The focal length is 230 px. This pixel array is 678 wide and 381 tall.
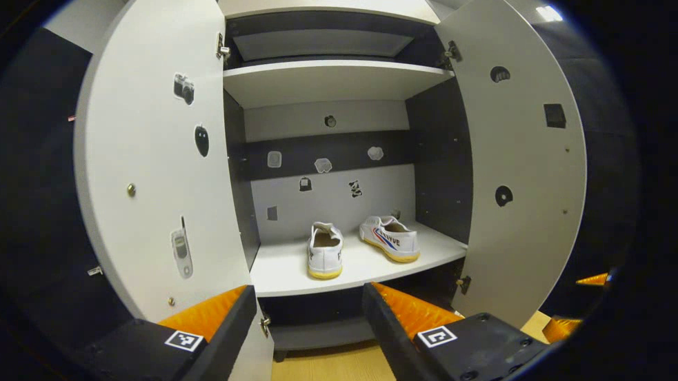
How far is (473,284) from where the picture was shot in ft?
1.29

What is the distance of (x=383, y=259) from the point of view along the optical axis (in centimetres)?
45.9

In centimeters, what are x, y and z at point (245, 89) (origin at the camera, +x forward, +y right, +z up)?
(40.6, -19.7, 25.6)

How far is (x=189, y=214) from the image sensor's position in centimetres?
17.0

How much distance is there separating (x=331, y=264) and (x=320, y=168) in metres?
0.33

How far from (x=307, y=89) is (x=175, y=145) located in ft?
1.34

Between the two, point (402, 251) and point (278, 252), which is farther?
point (278, 252)

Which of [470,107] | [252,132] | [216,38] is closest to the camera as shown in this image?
[216,38]

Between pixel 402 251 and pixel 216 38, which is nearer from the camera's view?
pixel 216 38

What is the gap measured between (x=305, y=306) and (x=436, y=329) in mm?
560

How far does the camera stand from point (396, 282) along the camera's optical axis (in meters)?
0.63

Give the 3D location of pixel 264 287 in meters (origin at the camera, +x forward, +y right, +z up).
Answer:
(0.356, -0.131, -0.207)

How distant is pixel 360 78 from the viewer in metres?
0.43

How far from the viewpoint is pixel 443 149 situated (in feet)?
1.71

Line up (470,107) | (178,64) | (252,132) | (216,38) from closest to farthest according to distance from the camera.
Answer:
(178,64) → (216,38) → (470,107) → (252,132)

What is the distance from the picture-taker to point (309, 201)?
2.030 ft

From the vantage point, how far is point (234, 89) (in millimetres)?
387

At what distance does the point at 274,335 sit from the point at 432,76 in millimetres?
788

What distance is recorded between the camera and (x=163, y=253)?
0.12m

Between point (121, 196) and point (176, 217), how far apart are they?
2.70 inches

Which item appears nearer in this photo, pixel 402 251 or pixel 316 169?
pixel 402 251

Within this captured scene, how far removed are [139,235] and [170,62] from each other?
6.83 inches

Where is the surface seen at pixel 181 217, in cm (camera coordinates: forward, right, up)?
(15.5, -13.5, -2.8)
